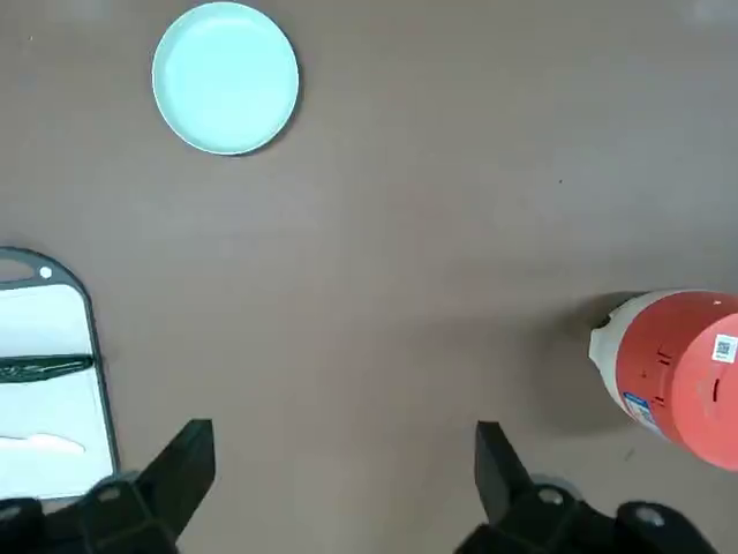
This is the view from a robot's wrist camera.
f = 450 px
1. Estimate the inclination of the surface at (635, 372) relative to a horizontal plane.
86°.
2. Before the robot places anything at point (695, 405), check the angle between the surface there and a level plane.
4°.
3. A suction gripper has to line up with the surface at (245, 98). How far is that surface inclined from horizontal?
1°.
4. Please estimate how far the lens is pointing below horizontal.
85°.
